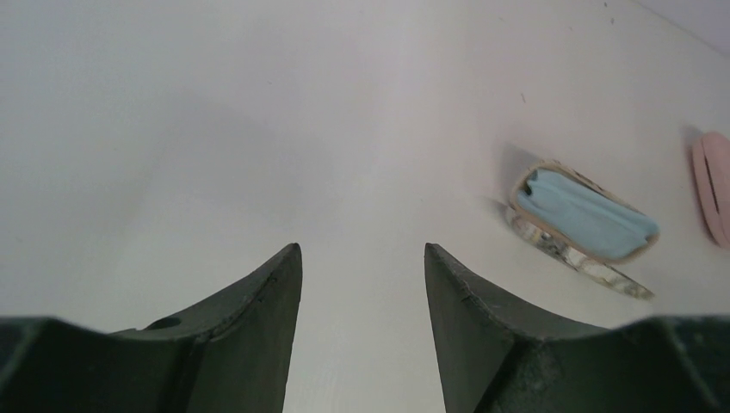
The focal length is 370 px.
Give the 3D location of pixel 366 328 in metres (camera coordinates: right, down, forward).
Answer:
(-0.001, 0.091, 0.285)

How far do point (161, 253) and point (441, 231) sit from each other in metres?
0.221

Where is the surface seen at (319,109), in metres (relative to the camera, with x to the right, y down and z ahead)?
(-0.042, -0.087, 0.324)

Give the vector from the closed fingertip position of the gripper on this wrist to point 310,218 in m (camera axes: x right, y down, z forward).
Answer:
(-0.044, -0.010, 0.144)

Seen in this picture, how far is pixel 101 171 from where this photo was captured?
0.826 ft

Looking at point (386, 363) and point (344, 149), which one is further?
point (344, 149)

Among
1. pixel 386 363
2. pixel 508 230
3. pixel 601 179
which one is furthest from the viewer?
pixel 601 179

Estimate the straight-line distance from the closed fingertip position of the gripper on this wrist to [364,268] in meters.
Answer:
0.152

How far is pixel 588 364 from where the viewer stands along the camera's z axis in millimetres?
45

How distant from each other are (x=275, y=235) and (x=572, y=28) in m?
0.481

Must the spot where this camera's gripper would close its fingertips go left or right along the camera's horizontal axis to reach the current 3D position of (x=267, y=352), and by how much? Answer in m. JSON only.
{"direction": "left", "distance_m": 0.024}

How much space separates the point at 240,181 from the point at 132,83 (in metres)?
0.108

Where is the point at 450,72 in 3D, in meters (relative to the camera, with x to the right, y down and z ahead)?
(0.087, -0.145, 0.390)

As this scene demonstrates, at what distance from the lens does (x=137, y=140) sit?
26.5cm

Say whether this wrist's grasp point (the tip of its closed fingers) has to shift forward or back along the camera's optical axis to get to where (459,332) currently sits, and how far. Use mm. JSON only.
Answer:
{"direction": "back", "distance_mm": 56}

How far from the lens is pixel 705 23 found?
1.921 ft

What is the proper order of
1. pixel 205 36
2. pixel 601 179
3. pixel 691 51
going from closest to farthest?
pixel 205 36 < pixel 601 179 < pixel 691 51

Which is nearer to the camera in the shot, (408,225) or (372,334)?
(372,334)

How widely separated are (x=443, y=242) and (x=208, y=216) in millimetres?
194

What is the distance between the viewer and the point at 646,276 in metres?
0.407

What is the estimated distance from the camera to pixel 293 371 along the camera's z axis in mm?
259

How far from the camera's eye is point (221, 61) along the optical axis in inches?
11.98

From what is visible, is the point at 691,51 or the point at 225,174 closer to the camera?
the point at 225,174

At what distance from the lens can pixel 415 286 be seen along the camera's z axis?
309mm

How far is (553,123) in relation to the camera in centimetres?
42.4

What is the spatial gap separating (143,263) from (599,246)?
1.319 ft

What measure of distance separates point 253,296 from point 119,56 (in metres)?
0.281
